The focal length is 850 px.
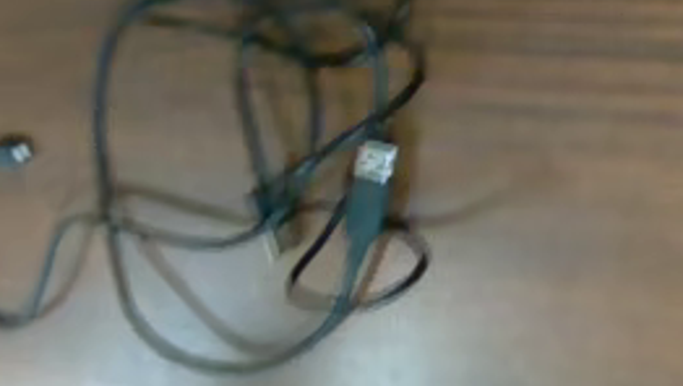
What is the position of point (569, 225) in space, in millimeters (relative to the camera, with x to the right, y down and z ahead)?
(77, 11, 276)

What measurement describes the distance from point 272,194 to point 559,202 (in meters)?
0.128

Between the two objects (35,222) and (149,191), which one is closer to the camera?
(149,191)

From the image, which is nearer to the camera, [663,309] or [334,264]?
[663,309]

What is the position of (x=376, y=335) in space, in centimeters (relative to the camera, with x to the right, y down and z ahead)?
(1.5, 5.7, 34.3)

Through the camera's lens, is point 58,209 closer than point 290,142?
No

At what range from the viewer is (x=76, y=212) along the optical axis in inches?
17.36

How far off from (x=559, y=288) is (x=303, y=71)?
0.125 m

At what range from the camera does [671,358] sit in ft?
0.872

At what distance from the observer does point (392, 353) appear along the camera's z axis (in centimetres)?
34.0

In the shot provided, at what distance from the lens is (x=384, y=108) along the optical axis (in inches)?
12.16

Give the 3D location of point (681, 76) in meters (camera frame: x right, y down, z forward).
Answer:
(0.101, -0.035, 0.239)

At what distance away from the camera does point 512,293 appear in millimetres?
297

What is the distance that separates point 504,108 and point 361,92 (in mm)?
59

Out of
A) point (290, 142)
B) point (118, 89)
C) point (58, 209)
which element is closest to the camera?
point (290, 142)

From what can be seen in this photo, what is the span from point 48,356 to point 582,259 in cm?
33.1

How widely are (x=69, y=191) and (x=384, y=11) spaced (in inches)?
8.38

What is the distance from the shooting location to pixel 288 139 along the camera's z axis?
343mm

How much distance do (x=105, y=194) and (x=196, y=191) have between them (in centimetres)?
6.2

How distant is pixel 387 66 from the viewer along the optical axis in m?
0.304

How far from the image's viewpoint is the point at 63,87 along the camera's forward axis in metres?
0.418

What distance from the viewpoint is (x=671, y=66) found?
0.788 ft

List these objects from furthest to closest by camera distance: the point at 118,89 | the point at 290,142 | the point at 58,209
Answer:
the point at 58,209 > the point at 118,89 > the point at 290,142
